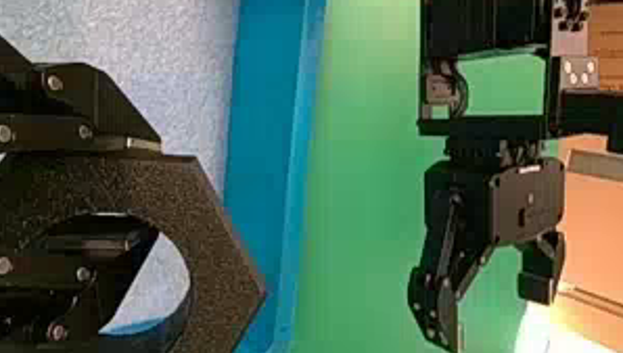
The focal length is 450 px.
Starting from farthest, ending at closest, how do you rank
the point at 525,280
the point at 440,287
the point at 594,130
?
the point at 525,280 > the point at 440,287 > the point at 594,130

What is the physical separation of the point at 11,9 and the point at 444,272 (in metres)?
0.315

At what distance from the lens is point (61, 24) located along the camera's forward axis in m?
0.319

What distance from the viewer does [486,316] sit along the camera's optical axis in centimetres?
83.9

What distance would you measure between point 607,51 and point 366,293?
2.102m

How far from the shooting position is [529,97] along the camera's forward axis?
0.781m

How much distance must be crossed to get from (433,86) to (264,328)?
244 millimetres

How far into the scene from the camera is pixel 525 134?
0.243 meters

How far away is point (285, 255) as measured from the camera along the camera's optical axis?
1.212 ft

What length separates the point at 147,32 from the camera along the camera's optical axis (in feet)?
1.169

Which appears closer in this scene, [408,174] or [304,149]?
[304,149]

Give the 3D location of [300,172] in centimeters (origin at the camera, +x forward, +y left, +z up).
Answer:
(36.2, 0.9, 0.3)

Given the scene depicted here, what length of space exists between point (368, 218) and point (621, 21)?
2140 mm

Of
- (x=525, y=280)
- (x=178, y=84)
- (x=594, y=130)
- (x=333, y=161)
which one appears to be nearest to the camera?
(x=594, y=130)

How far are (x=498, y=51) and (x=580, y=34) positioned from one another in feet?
0.142

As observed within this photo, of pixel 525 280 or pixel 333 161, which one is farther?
pixel 333 161

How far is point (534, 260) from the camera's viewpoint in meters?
0.331

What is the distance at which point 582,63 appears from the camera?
23.6 cm

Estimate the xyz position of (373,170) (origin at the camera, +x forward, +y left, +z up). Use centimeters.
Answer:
(56.4, -7.8, 0.8)

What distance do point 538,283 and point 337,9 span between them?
32.9 centimetres

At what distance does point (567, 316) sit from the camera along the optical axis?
80.71 inches

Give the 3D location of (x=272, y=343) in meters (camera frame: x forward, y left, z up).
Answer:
(0.382, 0.033, -0.143)

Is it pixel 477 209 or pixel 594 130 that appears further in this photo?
pixel 477 209
